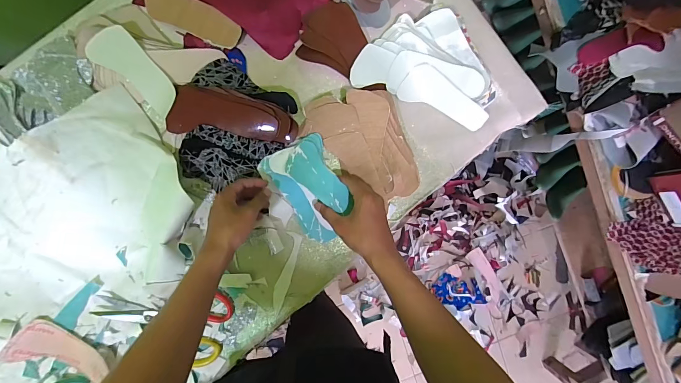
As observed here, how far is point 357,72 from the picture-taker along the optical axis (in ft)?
1.825

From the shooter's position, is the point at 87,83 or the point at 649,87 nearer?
the point at 87,83

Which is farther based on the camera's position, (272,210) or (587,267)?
(587,267)

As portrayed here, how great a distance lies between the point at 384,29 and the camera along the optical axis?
0.580 meters

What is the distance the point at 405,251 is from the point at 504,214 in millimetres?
449

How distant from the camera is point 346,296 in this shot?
1.373 metres

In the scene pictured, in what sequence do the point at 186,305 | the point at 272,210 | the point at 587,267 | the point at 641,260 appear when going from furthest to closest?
the point at 587,267, the point at 641,260, the point at 272,210, the point at 186,305

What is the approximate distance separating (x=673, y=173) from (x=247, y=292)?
3.068 ft

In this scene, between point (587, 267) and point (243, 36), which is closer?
point (243, 36)

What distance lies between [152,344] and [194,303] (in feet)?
0.183

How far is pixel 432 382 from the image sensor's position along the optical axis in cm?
38.2

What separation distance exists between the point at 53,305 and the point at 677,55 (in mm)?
1298

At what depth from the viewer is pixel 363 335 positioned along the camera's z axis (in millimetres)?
1366

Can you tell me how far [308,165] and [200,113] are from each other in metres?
0.187

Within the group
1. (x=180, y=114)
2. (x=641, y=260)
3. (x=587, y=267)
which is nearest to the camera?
(x=180, y=114)

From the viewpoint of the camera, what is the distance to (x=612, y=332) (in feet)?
3.644

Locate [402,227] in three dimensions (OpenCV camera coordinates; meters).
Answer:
(0.262, 0.153, 1.378)

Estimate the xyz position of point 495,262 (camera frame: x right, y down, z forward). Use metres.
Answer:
(0.680, 0.312, 1.430)

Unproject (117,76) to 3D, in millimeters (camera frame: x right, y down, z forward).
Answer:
(-353, -183, 518)

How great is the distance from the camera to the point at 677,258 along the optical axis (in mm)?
757

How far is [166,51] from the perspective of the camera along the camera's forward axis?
51.5cm

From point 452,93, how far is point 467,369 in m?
0.438

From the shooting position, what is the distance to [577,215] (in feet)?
4.023
